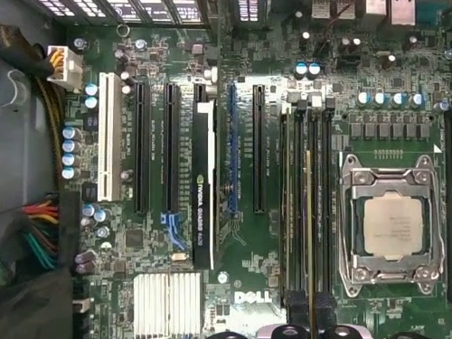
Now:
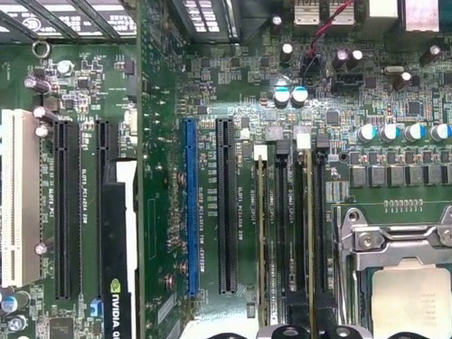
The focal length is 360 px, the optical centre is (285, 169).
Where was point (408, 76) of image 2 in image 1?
[393, 58]
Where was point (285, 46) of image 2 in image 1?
[304, 33]
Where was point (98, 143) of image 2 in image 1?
[166, 99]
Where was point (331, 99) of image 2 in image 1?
[336, 74]
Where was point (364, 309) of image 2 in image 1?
[358, 228]
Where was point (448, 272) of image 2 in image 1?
[420, 202]
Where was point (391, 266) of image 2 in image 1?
[378, 196]
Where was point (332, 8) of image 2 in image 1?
[339, 7]
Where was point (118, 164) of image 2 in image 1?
[198, 104]
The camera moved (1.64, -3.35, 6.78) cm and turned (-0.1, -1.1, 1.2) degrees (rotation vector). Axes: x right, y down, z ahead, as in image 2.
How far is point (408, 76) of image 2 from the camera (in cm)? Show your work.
Same point in image 1: (393, 58)
Lens distortion: small
With the camera's turn undone = (393, 58) rotated by (0.1, 1.1, -1.2) degrees = (398, 54)
Disparity in y = 54 - 76 = -22 px
Pixels from centre = 54 - 169 = -115 px
Depth = (focal length × move down - pixels from centre × move ahead) / disparity = (360 × (-3.35) - (-115) × 6.78) / (-22) = (-1206 - (-779.7)) / (-22) = -426.3 / (-22) = 19.4 cm
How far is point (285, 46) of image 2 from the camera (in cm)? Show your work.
Same point in image 1: (304, 33)
Lens distortion: small
With the camera's turn undone = (304, 33) rotated by (0.1, 1.1, -1.2) degrees = (308, 32)
Disparity in x = 308 - 285 = 23 px
Pixels from centre = 308 - 285 = 23 px
Depth = (focal length × move right - pixels from centre × move ahead) / disparity = (360 × 1.64 - 23 × 6.78) / 23 = (590.4 - 155.94) / 23 = 434.46 / 23 = 18.9 cm
